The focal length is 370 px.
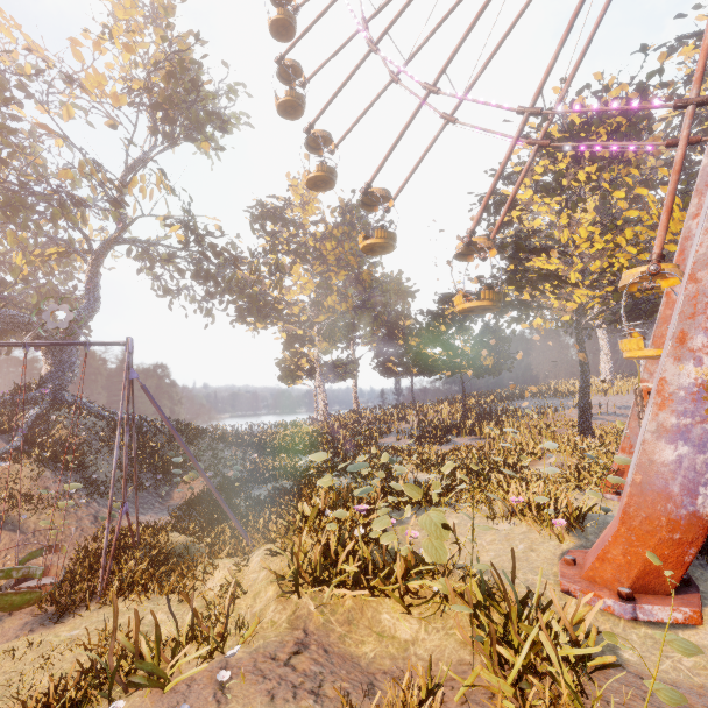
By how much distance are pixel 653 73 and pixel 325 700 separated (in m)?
27.8

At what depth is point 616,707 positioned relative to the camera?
4.37m

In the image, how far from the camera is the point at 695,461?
692 centimetres

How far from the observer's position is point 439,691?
4676mm

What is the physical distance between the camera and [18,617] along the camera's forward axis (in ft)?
27.4

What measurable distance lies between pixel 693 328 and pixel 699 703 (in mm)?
5911

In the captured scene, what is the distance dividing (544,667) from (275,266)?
85.5 feet

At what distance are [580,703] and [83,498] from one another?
58.0 feet

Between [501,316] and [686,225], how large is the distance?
1384 centimetres

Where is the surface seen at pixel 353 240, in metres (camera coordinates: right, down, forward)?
(-0.13, -14.11, 46.15)

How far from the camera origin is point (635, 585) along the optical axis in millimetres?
7087

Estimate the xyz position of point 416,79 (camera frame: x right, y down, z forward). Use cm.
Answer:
(252, -1115, 1508)

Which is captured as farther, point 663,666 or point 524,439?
point 524,439

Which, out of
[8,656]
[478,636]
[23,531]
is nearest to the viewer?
[478,636]

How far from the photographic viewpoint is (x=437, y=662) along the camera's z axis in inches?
234

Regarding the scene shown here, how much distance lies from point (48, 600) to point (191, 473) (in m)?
9.04

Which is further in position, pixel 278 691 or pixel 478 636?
pixel 478 636

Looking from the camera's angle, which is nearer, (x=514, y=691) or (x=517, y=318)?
(x=514, y=691)

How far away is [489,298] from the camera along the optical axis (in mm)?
13346

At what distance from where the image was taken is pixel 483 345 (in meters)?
31.6

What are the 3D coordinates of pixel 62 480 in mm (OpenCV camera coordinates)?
(-12273, 5306, 15542)

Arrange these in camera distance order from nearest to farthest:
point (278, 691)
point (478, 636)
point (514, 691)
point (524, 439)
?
point (514, 691) → point (278, 691) → point (478, 636) → point (524, 439)

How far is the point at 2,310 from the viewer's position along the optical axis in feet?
68.0
